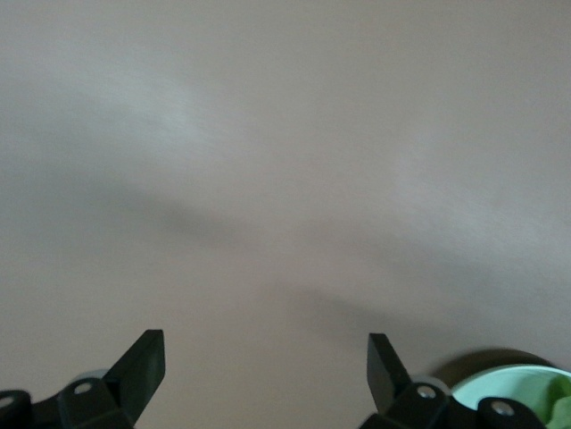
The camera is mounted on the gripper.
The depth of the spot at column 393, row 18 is 11.8 inches.
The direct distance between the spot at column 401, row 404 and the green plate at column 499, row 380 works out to 11.4 inches.
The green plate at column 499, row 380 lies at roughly 12.6 inches from the camera.
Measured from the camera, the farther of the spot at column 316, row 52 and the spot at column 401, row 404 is the spot at column 316, row 52.
